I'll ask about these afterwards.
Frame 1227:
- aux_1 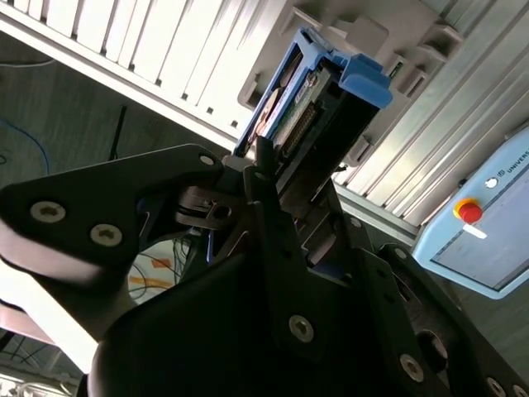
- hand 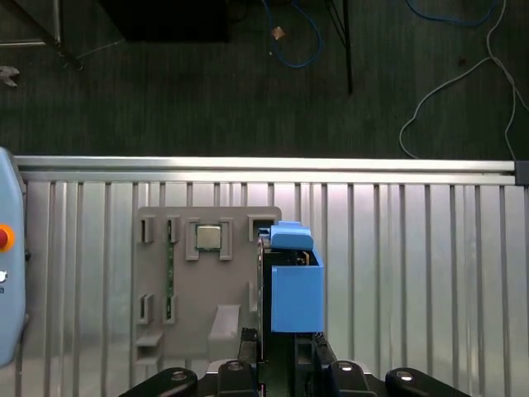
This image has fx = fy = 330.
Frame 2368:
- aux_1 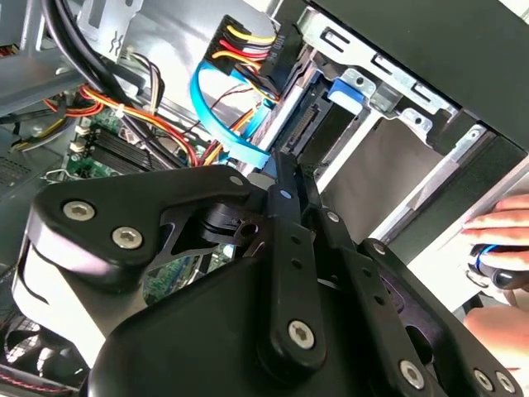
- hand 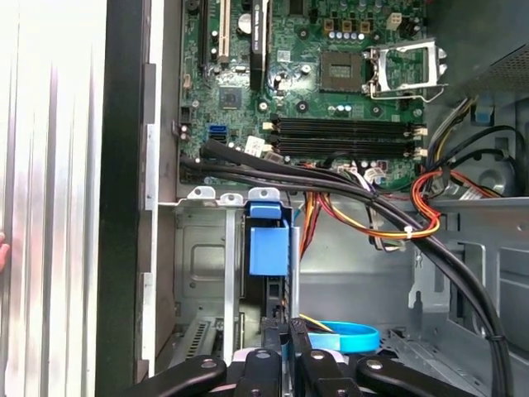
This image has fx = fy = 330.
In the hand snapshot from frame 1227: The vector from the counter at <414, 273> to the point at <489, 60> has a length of 135 centimeters.
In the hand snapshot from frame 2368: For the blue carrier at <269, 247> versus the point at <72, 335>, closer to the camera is the blue carrier at <269, 247>.
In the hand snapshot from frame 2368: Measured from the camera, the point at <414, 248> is 28 centimeters away.
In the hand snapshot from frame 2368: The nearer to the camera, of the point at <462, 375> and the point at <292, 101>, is the point at <462, 375>.
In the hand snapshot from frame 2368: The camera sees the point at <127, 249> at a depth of 16 centimeters.
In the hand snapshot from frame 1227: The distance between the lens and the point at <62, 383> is 46 centimeters.
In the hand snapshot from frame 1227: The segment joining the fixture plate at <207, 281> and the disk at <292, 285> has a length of 36 centimeters.
